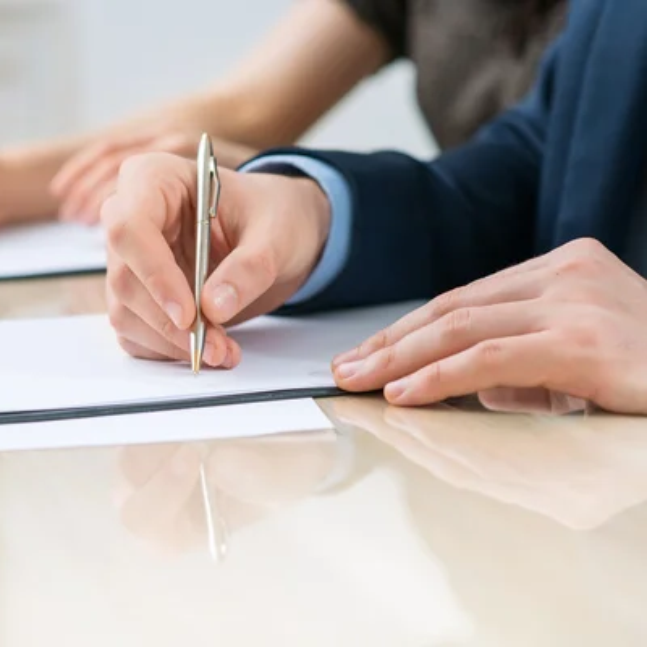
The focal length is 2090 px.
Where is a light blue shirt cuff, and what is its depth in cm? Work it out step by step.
Location: (337, 219)
Endpoints: (306, 157), (332, 282)
Size in the image = sqrt((332 - 306)**2 + (282 - 157)**2) = 128 px
Actual size ~ 7.8 cm
Distance = focal length * actual size / size in the image = 2090 * 7.8 / 128 = 127.4 cm
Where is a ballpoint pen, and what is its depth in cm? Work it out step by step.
Location: (202, 240)
Endpoints: (196, 372), (206, 133)
Size in the image = sqrt((206 - 196)**2 + (372 - 133)**2) = 239 px
Actual size ~ 13.3 cm
Distance = focal length * actual size / size in the image = 2090 * 13.3 / 239 = 116.3 cm
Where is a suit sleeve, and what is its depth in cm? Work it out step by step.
Location: (437, 211)
Endpoints: (282, 311), (544, 143)
Size in the image = sqrt((544 - 282)**2 + (311 - 143)**2) = 311 px
Actual size ~ 20.2 cm
Distance = focal length * actual size / size in the image = 2090 * 20.2 / 311 = 135.7 cm
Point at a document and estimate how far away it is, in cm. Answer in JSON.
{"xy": [102, 367], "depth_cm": 116.0}
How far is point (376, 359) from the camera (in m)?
1.111
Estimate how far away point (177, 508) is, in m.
0.959
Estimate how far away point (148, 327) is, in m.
1.167
